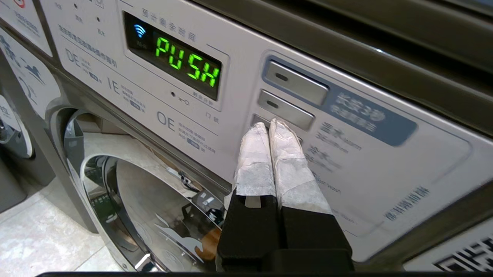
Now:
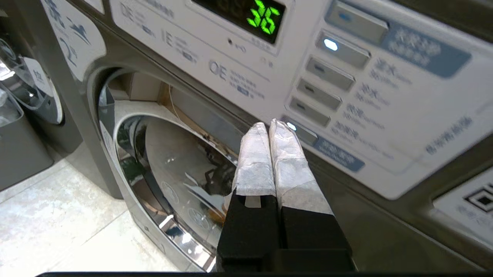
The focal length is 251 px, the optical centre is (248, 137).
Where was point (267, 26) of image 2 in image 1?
[207, 80]
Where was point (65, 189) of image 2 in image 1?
[38, 225]
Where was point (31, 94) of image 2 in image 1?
[1, 127]
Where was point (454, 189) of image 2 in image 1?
[423, 253]
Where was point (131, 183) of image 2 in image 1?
[106, 220]
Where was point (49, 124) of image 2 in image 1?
[20, 158]
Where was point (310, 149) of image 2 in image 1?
hidden
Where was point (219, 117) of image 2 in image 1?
[177, 164]
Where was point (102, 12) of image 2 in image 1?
[51, 56]
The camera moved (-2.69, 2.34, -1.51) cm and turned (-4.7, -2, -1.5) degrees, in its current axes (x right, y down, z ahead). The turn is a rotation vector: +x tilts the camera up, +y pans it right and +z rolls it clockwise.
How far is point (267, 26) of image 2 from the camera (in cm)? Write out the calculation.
In image 1: (207, 80)
Lens distortion: small
With the camera's turn undone = (207, 80) rotated by (4.7, 2, 1.5) degrees = (217, 57)
Disparity in x = 217 − 267 = -50 px
Pixels from centre = 217 − 248 = -31 px
Depth = (focal length × move right − pixels from centre × move ahead) / disparity = (251 × (-2.69) − (-31) × (-1.51)) / (-50) = (-675.19 − 46.81) / (-50) = -722 / (-50) = 14.4 cm
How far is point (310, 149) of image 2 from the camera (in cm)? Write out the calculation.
In image 1: hidden, so can't triangulate
Depth by eye ≈ 18.5 cm
